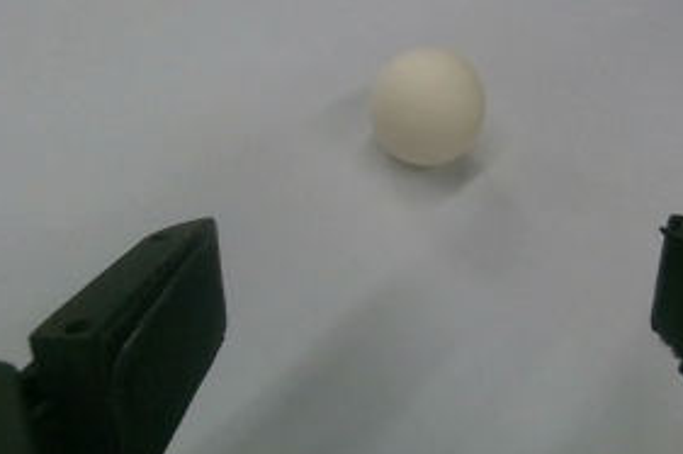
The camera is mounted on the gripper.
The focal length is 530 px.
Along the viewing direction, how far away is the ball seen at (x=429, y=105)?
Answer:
Roughly 0.16 meters from the viewpoint.
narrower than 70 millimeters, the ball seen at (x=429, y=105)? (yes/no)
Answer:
yes
